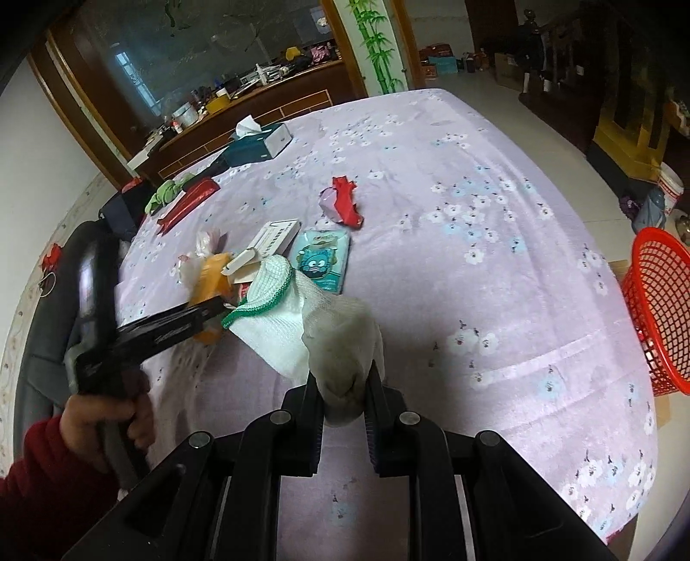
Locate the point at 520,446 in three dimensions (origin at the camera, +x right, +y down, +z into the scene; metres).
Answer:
(0.132, 0.108, 0.137)

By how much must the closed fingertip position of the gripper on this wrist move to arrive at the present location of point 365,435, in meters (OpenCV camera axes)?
(0.018, 0.069, 0.054)

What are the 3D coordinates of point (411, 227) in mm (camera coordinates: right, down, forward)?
(78, -77, 275)

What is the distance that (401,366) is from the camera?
8.04 inches

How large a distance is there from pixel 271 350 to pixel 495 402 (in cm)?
16.4

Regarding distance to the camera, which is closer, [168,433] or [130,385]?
[130,385]

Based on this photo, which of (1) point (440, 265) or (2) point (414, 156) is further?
(2) point (414, 156)

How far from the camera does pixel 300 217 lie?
0.35 metres

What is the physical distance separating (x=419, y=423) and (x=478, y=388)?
0.13 metres

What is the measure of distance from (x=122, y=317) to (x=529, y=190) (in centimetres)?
69.9

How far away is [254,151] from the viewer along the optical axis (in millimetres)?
481

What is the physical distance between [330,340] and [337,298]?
0.03 meters

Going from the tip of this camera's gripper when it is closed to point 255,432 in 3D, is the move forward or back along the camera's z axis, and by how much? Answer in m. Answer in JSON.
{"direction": "back", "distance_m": 0.061}

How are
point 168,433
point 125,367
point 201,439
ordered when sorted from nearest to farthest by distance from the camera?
point 201,439 → point 125,367 → point 168,433

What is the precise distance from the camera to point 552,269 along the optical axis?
7.60 inches

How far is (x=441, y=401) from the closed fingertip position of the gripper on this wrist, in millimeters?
99

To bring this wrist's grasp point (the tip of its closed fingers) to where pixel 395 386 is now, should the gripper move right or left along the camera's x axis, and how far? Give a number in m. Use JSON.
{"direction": "right", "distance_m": 0.042}

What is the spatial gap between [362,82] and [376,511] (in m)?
1.23

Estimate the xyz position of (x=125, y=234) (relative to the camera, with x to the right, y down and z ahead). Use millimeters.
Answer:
(-1121, -329, 1016)

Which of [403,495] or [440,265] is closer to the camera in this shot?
[403,495]

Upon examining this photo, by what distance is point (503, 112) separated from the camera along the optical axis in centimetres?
170.0

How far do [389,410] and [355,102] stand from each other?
738mm

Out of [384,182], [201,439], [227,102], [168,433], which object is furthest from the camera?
[227,102]

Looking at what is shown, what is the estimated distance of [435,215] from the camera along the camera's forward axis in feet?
0.90

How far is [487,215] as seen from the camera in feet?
0.83

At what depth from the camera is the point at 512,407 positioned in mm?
155

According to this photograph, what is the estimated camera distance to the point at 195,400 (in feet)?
0.80
